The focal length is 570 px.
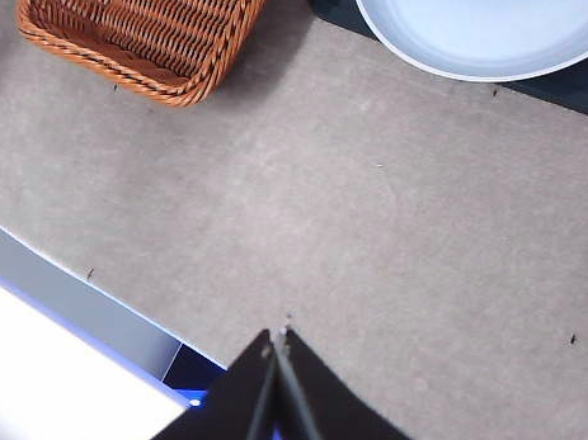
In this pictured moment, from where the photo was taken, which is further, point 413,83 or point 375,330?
point 413,83

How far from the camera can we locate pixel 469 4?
399 millimetres

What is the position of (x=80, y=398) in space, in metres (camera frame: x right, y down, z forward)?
(-0.163, 0.137, 0.432)

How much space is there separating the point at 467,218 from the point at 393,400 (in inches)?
5.03

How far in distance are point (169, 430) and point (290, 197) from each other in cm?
33.6

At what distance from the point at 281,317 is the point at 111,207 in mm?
170

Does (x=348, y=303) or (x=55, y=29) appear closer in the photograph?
(x=348, y=303)

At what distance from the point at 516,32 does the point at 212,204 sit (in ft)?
0.789

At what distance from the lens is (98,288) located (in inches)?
17.54

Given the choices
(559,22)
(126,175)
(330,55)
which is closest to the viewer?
(559,22)

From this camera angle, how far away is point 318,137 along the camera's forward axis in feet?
1.376

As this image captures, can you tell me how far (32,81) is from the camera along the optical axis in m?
0.507

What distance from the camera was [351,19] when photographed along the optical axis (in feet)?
1.398

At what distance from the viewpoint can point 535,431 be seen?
344mm

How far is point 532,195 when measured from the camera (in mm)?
370

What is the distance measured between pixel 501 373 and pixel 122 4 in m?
0.403

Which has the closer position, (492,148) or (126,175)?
(492,148)

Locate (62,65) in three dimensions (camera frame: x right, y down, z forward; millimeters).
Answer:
(-202, -135, 500)

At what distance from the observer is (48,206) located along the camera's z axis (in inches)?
18.73

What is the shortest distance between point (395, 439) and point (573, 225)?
12.59 inches

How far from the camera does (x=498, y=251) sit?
0.369 m

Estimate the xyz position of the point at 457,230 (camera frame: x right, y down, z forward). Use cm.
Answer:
(10.7, 0.7, 37.9)

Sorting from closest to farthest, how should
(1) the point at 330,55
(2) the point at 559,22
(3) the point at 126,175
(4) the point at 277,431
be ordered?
(4) the point at 277,431 → (2) the point at 559,22 → (1) the point at 330,55 → (3) the point at 126,175
